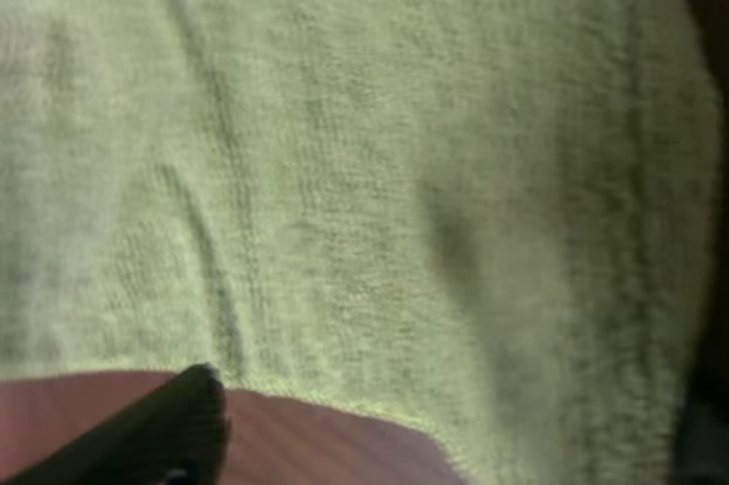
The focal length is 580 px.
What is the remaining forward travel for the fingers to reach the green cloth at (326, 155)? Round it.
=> 5cm.
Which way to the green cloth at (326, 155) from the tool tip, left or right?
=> Left.
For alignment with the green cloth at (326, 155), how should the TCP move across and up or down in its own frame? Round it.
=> 2cm to the left / 3cm up.
